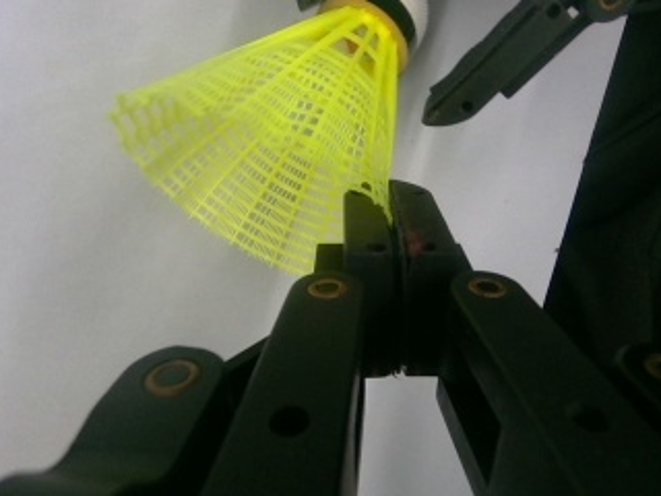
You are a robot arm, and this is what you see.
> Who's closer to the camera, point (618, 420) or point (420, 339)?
Point (618, 420).
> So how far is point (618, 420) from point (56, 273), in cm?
Approximately 15.3 centimeters.
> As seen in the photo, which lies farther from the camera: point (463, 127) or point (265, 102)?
Point (463, 127).
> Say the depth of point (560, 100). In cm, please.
Approximately 16.4 centimeters.
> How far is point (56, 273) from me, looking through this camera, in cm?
Approximately 14.5 centimeters.
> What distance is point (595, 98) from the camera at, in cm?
Approximately 16.6 centimeters.
